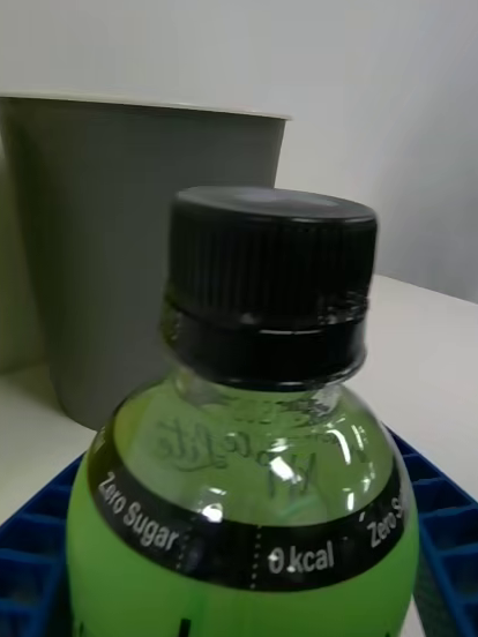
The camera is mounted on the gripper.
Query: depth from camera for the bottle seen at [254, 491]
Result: Roughly 8.0 cm
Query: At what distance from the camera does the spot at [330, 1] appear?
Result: Roughly 53.4 cm
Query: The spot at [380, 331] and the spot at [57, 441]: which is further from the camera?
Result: The spot at [380, 331]
